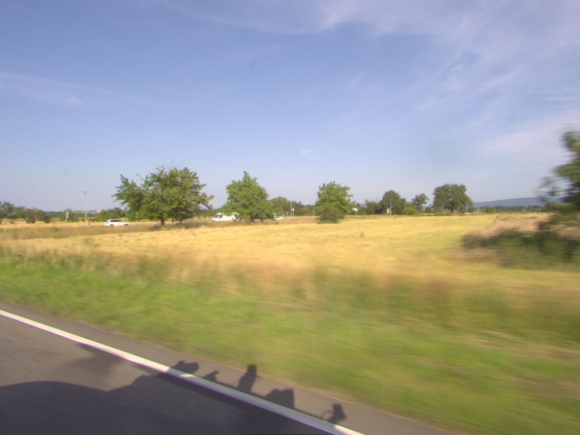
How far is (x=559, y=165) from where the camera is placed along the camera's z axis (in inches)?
340

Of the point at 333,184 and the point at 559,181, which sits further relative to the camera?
the point at 333,184

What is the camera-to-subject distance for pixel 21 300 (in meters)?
6.77

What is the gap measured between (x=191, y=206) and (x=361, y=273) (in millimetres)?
38809

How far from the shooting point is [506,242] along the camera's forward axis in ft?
38.1

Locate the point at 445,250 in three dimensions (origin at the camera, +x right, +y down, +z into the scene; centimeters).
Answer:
(544, 111, 1257)

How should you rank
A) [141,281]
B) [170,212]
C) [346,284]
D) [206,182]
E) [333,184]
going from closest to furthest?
[346,284]
[141,281]
[170,212]
[206,182]
[333,184]

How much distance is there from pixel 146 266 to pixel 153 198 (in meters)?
31.6

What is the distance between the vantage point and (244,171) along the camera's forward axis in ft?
172

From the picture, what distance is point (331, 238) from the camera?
20.0m

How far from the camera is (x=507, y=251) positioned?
10.4m

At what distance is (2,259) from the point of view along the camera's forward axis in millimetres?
12182

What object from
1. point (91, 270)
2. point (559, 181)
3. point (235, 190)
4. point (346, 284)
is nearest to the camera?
point (346, 284)

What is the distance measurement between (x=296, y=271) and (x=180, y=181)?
3540 cm

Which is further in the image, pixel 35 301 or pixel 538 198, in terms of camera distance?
pixel 538 198

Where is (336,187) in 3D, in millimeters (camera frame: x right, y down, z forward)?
(9925, -6321, 77329)

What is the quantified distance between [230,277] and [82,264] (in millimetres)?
6297

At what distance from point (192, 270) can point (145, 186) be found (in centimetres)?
3274

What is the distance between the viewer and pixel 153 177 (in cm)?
3772

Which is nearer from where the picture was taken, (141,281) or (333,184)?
(141,281)

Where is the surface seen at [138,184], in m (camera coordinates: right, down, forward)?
(-16.71, -3.52, 38.91)

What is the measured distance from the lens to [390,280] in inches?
217

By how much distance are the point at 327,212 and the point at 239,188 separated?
15.4m
